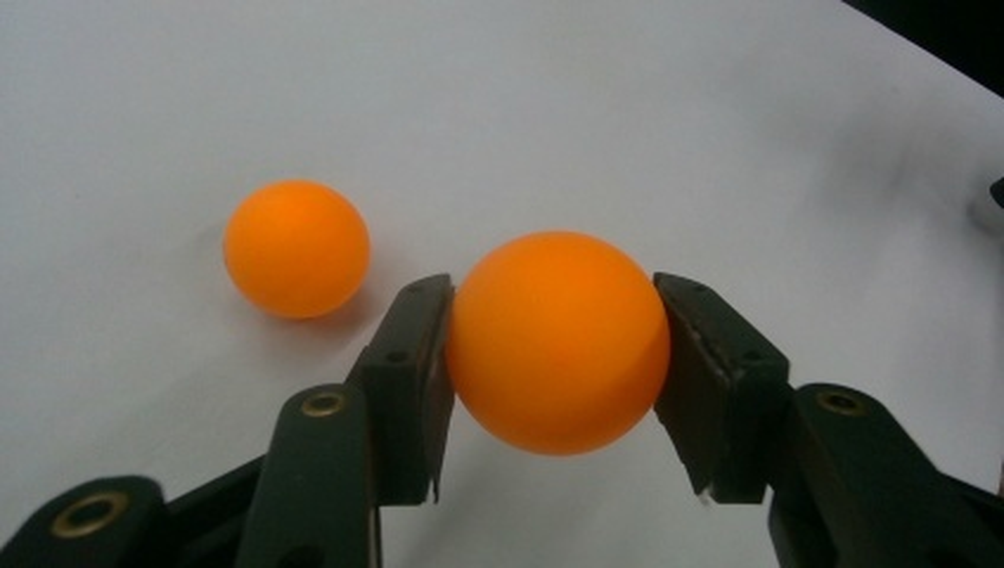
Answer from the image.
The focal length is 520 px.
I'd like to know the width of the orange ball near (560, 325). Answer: 1.3 inches.
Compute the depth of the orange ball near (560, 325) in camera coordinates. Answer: 2.8 inches.
